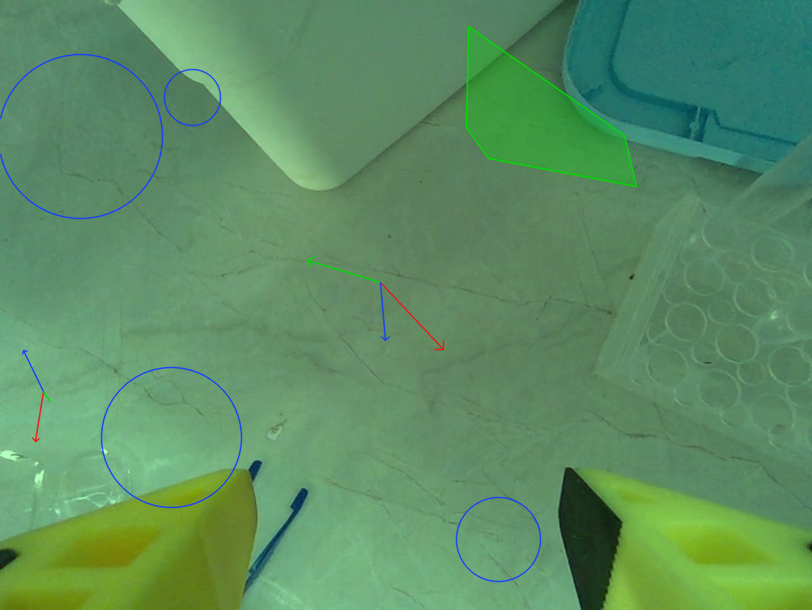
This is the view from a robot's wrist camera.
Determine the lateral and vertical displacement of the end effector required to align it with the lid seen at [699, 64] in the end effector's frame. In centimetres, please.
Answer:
13.9 to the right, 7.2 up
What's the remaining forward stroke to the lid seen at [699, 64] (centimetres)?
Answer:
19.3
